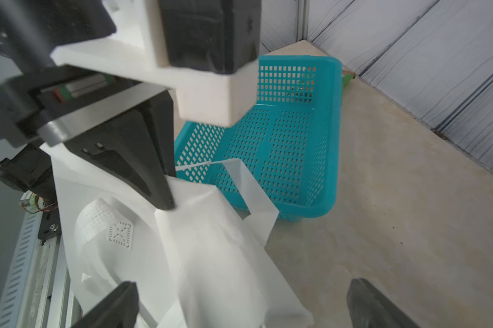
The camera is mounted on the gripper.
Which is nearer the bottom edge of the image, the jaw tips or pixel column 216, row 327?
Pixel column 216, row 327.
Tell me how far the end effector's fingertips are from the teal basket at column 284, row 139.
~39.5 centimetres.
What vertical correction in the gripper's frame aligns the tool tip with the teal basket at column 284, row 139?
7.9 centimetres down.
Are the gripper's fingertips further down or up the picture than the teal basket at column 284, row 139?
Down.
